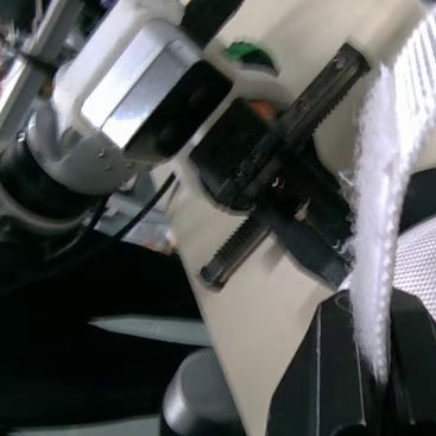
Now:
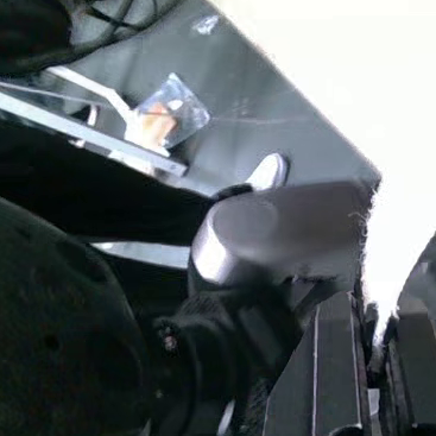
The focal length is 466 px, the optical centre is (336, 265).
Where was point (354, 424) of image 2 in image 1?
on the gripper
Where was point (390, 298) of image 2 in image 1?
moved
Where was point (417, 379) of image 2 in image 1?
on the gripper
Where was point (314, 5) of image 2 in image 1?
hidden
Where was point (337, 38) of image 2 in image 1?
[230, 302]
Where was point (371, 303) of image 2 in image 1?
moved
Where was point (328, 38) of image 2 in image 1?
[225, 298]
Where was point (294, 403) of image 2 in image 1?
on the gripper
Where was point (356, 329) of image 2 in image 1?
on the gripper
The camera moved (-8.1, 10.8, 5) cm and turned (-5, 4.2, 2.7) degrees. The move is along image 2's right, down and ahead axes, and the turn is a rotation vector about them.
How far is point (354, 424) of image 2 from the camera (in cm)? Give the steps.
Same point in image 1: it moves with the camera, so can't triangulate
Depth by eye ≈ 6.5 cm
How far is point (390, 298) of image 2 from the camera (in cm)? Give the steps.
Same point in image 1: it moved, so can't triangulate
Depth by eye ≈ 8.4 cm
